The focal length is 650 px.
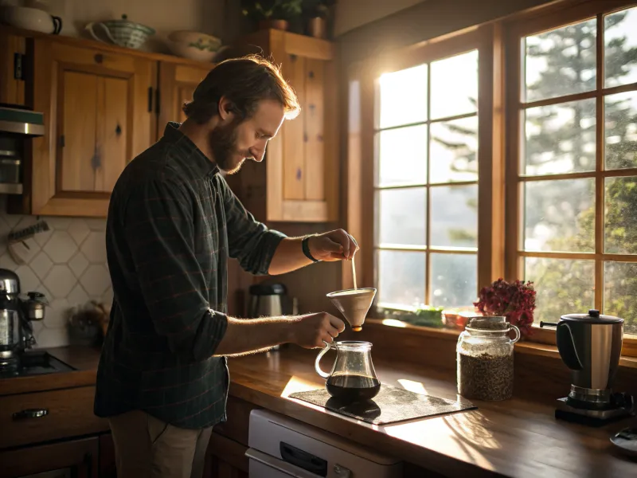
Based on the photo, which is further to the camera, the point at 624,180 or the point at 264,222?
the point at 264,222

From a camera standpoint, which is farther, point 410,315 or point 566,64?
point 410,315

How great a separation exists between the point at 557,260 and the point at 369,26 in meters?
1.30

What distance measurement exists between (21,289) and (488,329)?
6.53ft

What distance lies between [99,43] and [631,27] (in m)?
1.99

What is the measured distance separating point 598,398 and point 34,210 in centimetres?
210

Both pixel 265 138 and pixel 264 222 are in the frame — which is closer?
pixel 265 138

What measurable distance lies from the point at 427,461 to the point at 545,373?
0.71 meters

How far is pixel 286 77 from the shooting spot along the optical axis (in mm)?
2791

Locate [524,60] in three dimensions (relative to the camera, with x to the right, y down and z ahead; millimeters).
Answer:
(738, -638, 2344)

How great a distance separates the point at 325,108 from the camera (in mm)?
2941

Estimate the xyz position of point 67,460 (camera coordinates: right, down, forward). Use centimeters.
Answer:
(-90, 79, 234)

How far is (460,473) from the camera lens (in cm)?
142

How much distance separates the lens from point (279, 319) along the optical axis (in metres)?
1.65

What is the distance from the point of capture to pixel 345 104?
295cm

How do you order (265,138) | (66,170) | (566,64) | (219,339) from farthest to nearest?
(66,170) → (566,64) → (265,138) → (219,339)

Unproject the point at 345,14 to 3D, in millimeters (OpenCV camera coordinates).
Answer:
(124, -1008, 2941)

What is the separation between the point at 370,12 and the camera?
9.21 ft

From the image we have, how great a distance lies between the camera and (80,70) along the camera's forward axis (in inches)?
105

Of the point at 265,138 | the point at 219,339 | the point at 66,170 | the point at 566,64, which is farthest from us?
the point at 66,170

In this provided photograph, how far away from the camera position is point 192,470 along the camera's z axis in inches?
72.3

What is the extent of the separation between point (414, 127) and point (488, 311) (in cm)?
95

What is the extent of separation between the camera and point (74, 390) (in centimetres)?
237
